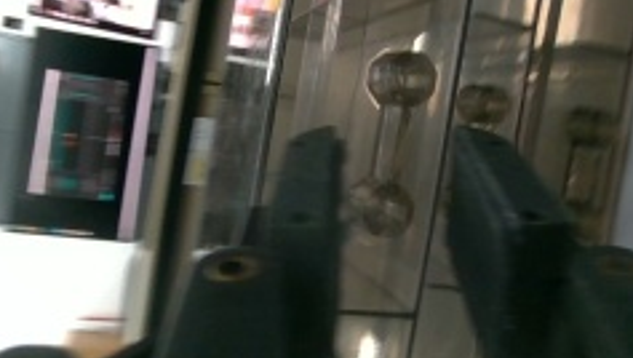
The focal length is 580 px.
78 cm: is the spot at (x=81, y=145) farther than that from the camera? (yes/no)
yes
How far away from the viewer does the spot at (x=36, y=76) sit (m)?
Somewhere near 1.529 m.
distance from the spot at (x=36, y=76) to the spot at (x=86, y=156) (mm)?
It's about 245 mm.
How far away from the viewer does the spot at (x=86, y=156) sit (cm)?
It's roughly 158.9 cm from the lens.
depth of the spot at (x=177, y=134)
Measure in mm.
Estimated at 1258 mm.
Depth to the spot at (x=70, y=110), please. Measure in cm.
Roughly 155.6 cm from the viewpoint.
